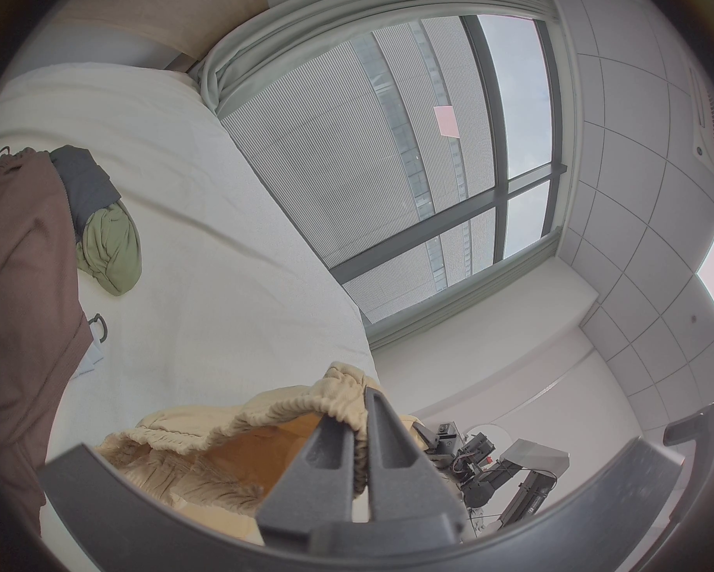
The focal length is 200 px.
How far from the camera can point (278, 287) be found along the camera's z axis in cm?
64.6

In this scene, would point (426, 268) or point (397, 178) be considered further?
point (426, 268)

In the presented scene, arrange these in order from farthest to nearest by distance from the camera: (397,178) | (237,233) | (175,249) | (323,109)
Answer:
(397,178) → (323,109) → (237,233) → (175,249)

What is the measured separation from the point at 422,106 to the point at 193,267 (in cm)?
140.1

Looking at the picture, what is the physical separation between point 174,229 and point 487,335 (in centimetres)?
244.1

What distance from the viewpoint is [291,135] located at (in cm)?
91.0

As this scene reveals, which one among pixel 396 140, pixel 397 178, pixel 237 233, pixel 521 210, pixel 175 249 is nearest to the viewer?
pixel 175 249

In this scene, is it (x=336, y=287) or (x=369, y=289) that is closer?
(x=336, y=287)

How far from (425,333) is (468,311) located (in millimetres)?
557

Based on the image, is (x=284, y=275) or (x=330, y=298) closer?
(x=284, y=275)

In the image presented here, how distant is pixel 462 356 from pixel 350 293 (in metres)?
1.35

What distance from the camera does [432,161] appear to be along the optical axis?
3.955 feet

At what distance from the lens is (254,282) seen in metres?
0.53

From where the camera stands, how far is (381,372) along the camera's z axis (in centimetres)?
211.2

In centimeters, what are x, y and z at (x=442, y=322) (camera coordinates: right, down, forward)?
(97.1, 41.8, 216.3)

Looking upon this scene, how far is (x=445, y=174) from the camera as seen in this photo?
4.240ft

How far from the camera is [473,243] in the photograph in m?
1.71

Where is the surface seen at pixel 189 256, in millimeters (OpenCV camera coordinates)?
(-344, -60, 336)

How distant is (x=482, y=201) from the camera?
56.02 inches

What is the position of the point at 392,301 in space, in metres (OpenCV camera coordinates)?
(0.340, 0.150, 1.930)

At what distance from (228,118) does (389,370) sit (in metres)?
2.47

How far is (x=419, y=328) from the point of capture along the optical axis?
2.10 m

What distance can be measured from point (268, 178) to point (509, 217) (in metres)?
2.09
